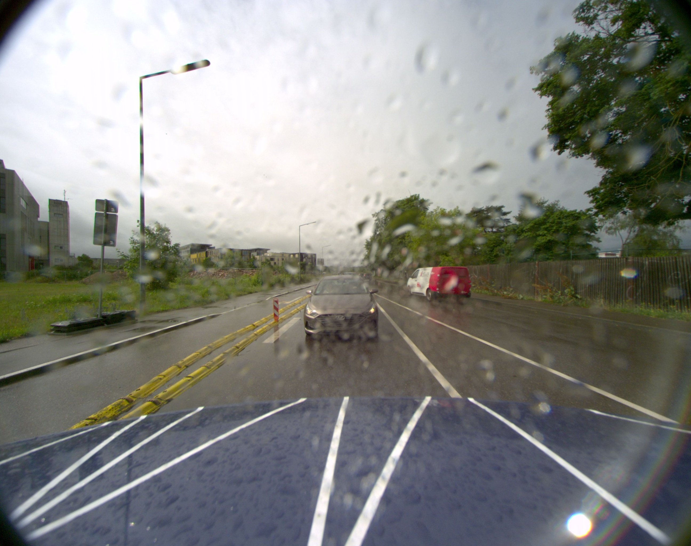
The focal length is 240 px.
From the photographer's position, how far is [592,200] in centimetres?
1477

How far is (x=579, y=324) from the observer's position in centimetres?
841

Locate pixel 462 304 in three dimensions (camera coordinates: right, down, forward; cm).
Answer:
(620, 152, 1297)

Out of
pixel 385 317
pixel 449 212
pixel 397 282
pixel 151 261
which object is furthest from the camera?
pixel 397 282

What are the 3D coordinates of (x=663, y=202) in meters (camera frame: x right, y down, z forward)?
(16.86, -3.92, 12.93)

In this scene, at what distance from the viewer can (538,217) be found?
189ft

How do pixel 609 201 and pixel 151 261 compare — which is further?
pixel 151 261

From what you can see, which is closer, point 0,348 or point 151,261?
point 0,348

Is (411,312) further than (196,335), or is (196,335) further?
(411,312)

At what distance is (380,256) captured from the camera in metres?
42.4

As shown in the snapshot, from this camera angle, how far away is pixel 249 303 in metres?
13.8

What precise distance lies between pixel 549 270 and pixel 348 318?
12449 mm

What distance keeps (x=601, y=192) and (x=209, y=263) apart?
85.5 metres

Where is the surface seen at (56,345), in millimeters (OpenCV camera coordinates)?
(-6583, 1585, 5494)

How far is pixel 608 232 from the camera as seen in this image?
57597 mm

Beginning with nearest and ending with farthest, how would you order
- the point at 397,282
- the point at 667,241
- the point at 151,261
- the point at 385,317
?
1. the point at 385,317
2. the point at 151,261
3. the point at 397,282
4. the point at 667,241

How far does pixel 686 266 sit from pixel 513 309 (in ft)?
16.4

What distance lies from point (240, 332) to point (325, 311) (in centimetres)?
313

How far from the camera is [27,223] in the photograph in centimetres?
5902

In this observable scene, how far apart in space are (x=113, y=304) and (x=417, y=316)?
13.7m

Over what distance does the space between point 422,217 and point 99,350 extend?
90.5 ft

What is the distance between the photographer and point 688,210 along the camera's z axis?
12.6 meters

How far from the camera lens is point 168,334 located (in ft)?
22.0
